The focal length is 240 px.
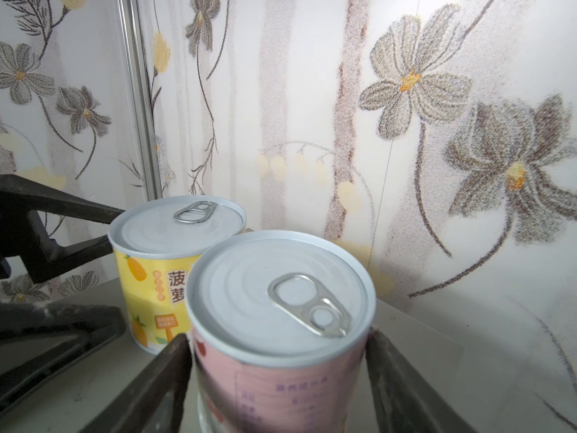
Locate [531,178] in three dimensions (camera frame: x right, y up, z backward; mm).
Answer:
(181, 27, -189)

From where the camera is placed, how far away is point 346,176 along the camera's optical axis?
0.291 meters

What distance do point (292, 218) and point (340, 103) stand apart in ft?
0.525

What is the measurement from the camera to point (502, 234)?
209 mm

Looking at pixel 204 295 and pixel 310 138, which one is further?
pixel 310 138

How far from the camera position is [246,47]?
346mm

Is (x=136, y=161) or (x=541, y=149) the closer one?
(x=541, y=149)

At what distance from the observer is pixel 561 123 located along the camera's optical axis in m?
0.172

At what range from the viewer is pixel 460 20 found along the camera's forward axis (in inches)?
7.57

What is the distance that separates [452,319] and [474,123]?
0.172 meters

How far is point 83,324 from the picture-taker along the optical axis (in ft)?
0.331

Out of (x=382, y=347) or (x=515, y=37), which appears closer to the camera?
(x=382, y=347)

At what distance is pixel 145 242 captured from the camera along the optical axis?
0.124 metres

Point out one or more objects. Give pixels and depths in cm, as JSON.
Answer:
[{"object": "pink can", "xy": [279, 300], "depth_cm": 9.2}]

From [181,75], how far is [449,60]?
1.512 feet

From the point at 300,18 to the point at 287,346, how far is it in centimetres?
32.6

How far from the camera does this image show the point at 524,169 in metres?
0.190

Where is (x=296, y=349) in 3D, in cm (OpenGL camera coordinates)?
(0.2, -3.7, -7.5)
